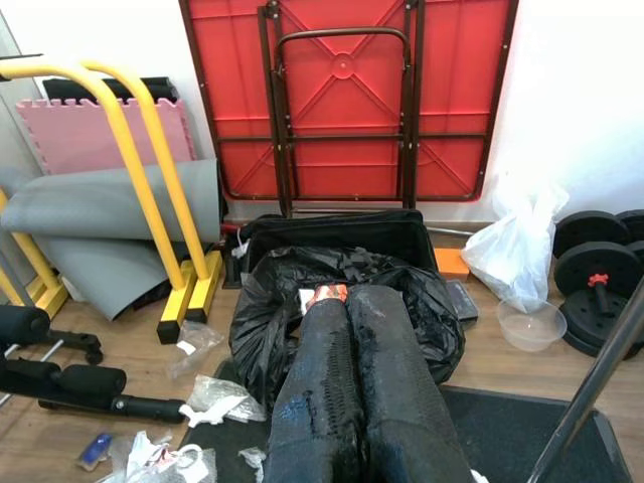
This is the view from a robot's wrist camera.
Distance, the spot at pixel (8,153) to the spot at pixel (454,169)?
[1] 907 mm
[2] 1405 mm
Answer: 2
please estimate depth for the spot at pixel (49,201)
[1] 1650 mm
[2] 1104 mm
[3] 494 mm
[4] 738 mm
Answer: 2
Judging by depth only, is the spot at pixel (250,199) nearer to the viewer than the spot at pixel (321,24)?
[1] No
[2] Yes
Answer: 1
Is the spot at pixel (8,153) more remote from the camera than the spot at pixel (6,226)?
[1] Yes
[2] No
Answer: 1
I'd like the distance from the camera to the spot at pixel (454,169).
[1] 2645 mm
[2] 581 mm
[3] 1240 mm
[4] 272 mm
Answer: 3
